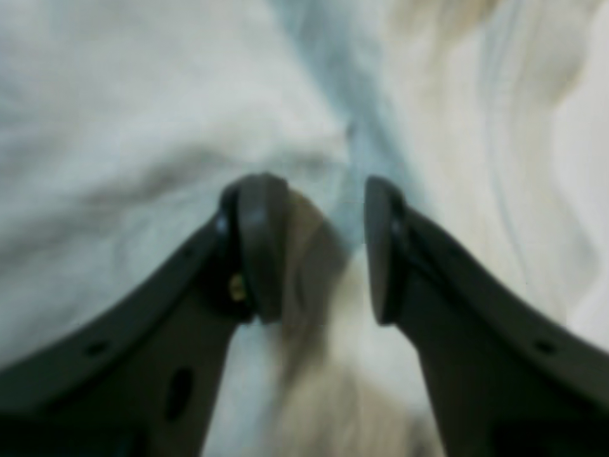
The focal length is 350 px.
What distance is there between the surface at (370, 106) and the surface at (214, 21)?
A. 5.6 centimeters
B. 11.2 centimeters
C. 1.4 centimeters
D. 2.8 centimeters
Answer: A. 5.6 centimeters
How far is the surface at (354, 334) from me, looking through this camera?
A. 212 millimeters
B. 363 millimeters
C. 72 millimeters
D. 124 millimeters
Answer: D. 124 millimeters
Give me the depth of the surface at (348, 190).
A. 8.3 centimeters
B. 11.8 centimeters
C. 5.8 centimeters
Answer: B. 11.8 centimeters
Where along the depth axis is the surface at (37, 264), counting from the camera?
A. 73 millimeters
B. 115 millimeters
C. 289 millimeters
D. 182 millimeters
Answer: B. 115 millimeters
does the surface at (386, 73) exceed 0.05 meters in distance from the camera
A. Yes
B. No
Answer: A. Yes
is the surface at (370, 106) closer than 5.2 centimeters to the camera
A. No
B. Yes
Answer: A. No
